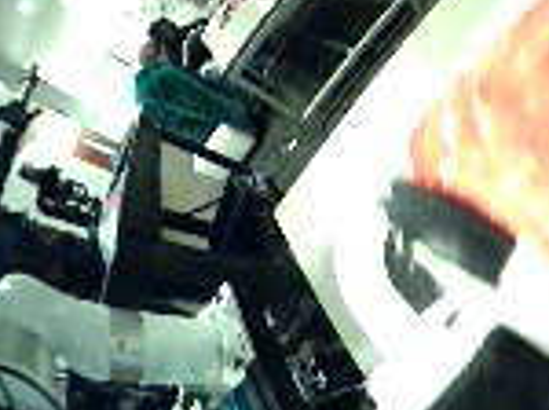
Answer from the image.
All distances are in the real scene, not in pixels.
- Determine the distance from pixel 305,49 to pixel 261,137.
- Approx. 0.79 m
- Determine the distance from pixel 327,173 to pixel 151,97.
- Approx. 1.89 m
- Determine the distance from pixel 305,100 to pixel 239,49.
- Approx. 0.72 m
